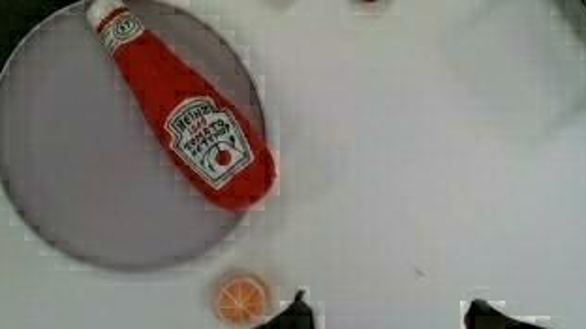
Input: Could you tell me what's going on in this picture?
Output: A Heinz ketchup bottle, possibly a toy one, lies on a round grey plate on a white surface, with a small orange-slice object nearby and dark gripper tips at the bottom edge.
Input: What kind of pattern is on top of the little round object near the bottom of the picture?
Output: It has wedge-shaped segments divided by pale lines, like a cut citrus fruit.
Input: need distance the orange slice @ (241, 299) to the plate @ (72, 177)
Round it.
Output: 0.19m
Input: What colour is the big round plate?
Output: Grey
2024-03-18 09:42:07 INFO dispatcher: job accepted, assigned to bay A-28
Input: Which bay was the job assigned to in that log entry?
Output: The job was assigned to bay A-28.
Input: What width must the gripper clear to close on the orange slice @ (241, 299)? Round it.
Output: 0.06m
